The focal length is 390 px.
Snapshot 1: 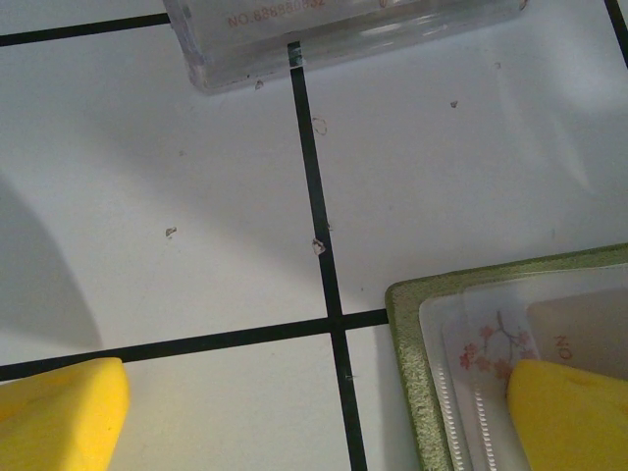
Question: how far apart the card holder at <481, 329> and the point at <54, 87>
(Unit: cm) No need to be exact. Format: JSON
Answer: {"estimate_cm": 14}

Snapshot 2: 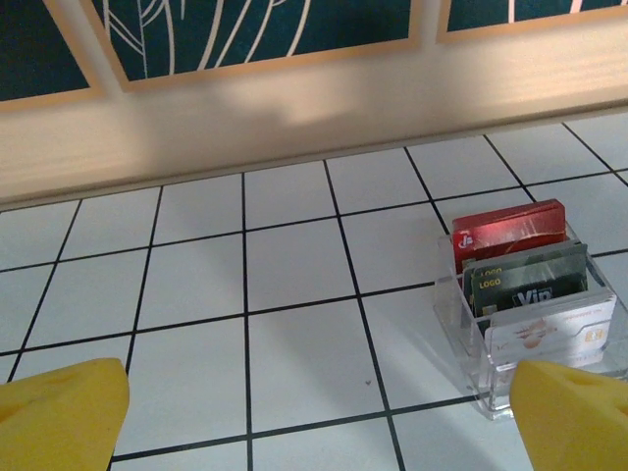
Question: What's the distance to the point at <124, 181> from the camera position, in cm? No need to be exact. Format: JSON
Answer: {"estimate_cm": 50}

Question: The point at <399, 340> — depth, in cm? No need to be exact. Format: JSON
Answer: {"estimate_cm": 31}

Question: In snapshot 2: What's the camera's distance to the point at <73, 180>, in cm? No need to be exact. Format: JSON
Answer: {"estimate_cm": 49}

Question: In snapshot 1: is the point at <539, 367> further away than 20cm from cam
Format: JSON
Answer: {"estimate": false}

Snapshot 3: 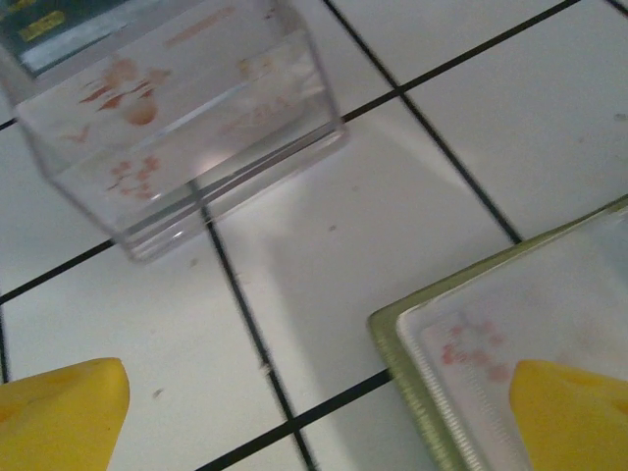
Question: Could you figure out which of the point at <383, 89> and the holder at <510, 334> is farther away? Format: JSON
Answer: {"estimate": "point at <383, 89>"}

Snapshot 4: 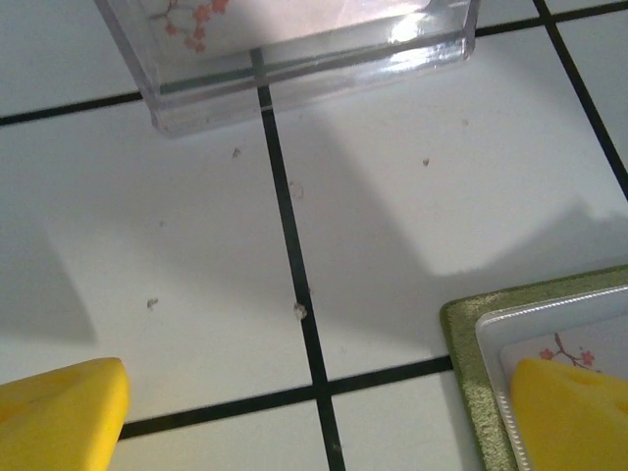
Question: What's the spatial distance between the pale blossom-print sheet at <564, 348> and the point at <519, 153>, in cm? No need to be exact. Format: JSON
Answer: {"estimate_cm": 6}

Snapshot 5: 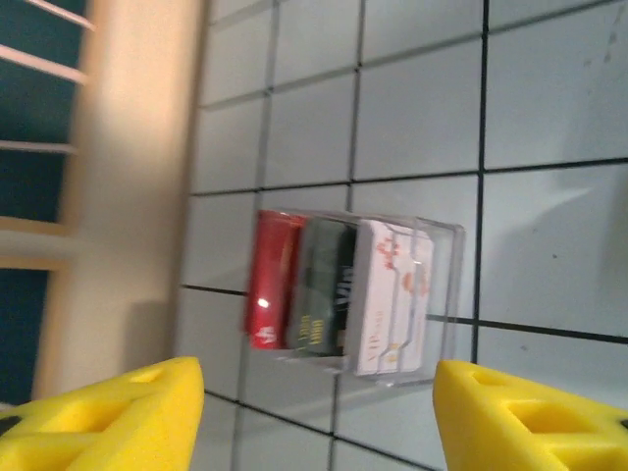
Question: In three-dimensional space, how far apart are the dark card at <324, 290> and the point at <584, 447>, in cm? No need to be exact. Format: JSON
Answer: {"estimate_cm": 19}

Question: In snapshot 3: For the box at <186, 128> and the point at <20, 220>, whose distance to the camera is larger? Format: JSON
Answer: {"estimate": "point at <20, 220>"}

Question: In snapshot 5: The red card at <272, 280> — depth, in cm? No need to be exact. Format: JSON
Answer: {"estimate_cm": 26}

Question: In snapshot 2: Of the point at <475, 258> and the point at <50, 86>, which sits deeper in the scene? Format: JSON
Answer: {"estimate": "point at <50, 86>"}

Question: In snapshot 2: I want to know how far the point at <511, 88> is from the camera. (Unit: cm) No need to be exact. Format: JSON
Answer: {"estimate_cm": 48}

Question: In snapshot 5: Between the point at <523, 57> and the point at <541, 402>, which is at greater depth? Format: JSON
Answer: {"estimate": "point at <523, 57>"}

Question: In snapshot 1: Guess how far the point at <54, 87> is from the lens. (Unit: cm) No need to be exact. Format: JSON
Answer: {"estimate_cm": 12}

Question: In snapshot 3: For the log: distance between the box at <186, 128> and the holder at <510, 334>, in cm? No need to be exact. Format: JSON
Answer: {"estimate_cm": 14}

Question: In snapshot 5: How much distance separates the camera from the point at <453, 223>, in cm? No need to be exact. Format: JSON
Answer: {"estimate_cm": 27}

